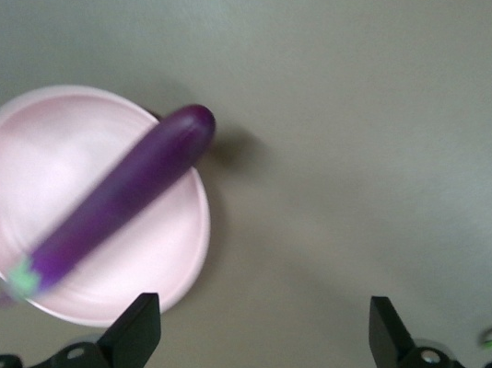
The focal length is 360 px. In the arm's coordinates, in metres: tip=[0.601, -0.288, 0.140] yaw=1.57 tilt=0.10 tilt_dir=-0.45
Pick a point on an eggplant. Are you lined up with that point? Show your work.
Eggplant: pixel (120, 200)
Spot straight below the gripper: (282, 224)
Gap right in the image ≈ -0.110 m
Gap up in the image ≈ 0.036 m
Image right, in the arm's axes = (cos(yaw), sin(yaw)) = (cos(1.57), sin(1.57)) = (0.001, 1.000)
Image up, in the arm's axes = (-sin(yaw), cos(yaw)) = (-1.000, 0.001)
Move = gap right × image right + gap up × image up = -0.110 × (0.001, 1.000) + 0.036 × (-1.000, 0.001) = (-0.036, -0.110) m
Target = tip + move = (0.601, -0.288) + (-0.036, -0.110) = (0.565, -0.398) m
Length of the move = √((-0.036)² + (-0.110)²) = 0.116 m
Lined up (within 0.02 m)? 0.116 ≥ 0.02, so no
